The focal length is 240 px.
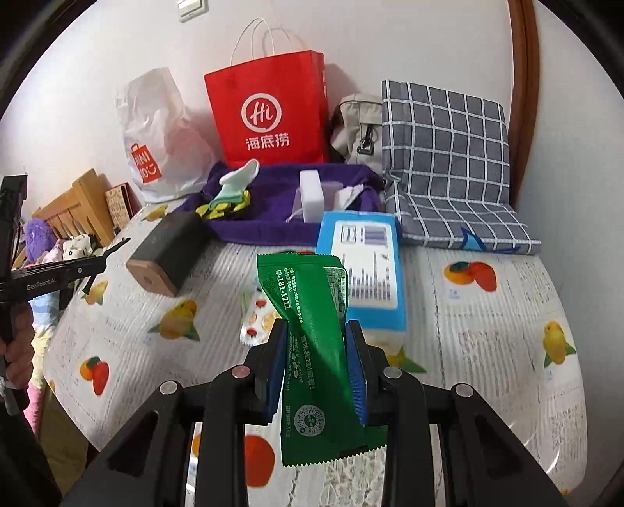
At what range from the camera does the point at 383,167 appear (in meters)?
0.372

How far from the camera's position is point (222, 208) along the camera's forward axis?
371 mm

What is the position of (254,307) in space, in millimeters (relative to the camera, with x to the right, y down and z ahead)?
(-64, 43, 239)

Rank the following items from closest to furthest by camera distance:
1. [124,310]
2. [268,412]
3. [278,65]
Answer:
[268,412] < [124,310] < [278,65]

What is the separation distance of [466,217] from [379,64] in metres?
0.386

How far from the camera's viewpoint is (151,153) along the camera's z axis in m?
0.383

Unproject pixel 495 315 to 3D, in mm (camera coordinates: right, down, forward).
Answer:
(217, 61, 228)

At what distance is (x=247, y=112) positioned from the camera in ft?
1.306

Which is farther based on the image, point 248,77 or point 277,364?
point 248,77

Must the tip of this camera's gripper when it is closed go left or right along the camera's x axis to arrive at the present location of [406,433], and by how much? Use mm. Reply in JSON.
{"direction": "right", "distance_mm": 22}

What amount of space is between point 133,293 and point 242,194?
254 millimetres

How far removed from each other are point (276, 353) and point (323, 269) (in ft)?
0.194

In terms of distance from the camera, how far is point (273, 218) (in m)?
0.391

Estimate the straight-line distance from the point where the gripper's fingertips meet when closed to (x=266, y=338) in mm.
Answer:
108

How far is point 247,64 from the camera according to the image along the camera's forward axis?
1.065 ft

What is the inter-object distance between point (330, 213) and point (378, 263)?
0.096 meters

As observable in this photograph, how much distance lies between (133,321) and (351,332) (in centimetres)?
32.8

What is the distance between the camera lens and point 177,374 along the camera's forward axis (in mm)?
215

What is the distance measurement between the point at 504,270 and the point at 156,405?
15.36 inches

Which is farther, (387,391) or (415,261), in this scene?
(415,261)

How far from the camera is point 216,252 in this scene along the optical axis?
352 mm

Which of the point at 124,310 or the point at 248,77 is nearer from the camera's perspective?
the point at 124,310

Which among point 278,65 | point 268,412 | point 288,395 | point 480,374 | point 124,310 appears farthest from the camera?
point 278,65

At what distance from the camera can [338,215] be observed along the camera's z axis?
28.4cm

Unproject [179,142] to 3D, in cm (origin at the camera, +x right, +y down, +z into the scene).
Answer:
(-29.4, -26.3, 40.3)

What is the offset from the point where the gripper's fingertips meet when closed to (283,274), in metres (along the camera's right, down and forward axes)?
(-0.019, -0.032, 0.001)

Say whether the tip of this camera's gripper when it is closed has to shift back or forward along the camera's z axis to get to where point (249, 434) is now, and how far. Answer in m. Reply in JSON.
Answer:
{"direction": "forward", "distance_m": 0.044}
